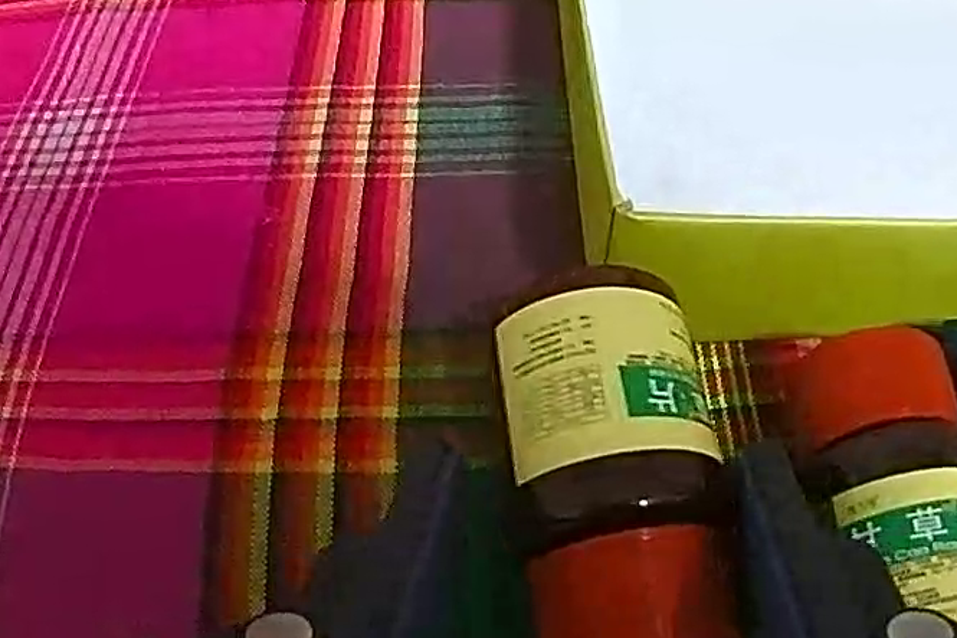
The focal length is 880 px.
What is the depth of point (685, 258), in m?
0.141
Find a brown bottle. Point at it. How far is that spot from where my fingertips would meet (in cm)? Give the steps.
Where the fingertips would meet: pixel (595, 464), depth: about 13.1 cm
Brown bottle: pixel (619, 473), depth: about 10.6 cm
Ahead = object depth - fingertip depth = 10.6 - 13.1 = -2.5 cm
Right of the fingertips: about 0.3 cm
Down from the fingertips: about -0.5 cm
Total distance = sqrt(ahead^2 + right^2 + down^2) = sqrt((-2.5)^2 + 0.3^2 + (-0.5)^2) = 2.6 cm
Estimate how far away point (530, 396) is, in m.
0.115
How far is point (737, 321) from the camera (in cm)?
15.7
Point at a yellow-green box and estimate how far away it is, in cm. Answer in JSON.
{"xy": [754, 265], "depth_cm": 14.4}
